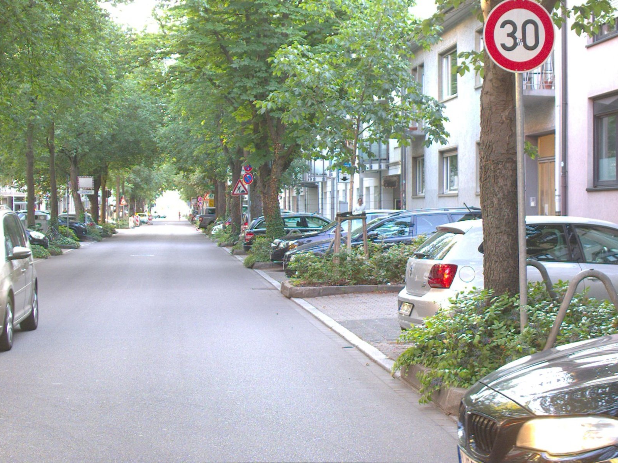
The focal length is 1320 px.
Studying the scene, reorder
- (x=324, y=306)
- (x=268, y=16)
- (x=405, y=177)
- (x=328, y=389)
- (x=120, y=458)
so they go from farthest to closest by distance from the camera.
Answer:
(x=405, y=177)
(x=268, y=16)
(x=324, y=306)
(x=328, y=389)
(x=120, y=458)

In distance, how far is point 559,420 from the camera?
5.35m

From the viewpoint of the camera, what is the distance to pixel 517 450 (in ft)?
18.2

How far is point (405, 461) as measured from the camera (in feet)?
27.3

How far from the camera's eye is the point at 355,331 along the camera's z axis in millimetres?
17166

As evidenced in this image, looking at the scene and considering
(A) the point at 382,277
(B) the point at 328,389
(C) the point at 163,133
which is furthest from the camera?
(C) the point at 163,133

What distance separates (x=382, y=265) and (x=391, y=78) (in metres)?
3.38

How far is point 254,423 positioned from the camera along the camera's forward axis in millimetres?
9713

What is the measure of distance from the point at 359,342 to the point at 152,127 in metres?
61.0

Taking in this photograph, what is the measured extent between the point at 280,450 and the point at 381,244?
17529mm

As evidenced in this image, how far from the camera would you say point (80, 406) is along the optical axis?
407 inches

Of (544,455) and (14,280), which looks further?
(14,280)

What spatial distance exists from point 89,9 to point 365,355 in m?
21.2

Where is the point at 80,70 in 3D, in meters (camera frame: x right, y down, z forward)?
(-7.05, -4.93, 40.71)

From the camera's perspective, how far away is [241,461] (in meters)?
8.11

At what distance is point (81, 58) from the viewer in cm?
3945

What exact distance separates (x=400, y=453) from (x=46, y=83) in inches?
1354

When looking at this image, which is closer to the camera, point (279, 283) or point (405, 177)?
point (279, 283)

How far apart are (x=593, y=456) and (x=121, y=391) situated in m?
6.78

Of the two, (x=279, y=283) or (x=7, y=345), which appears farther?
(x=279, y=283)

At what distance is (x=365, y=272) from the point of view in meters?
24.2

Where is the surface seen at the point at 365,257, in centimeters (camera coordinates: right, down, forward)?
(102, 47, 2407)

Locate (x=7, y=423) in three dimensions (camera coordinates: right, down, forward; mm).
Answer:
(-2169, 1376, 9518)
